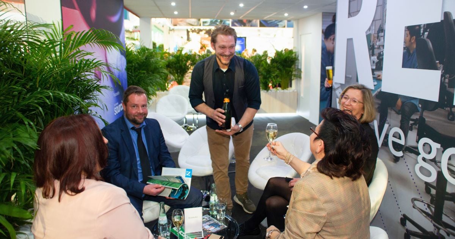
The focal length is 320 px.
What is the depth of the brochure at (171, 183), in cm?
257.4
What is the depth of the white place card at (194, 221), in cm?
205.3
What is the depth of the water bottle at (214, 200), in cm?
240.4
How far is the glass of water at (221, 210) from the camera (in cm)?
235.2
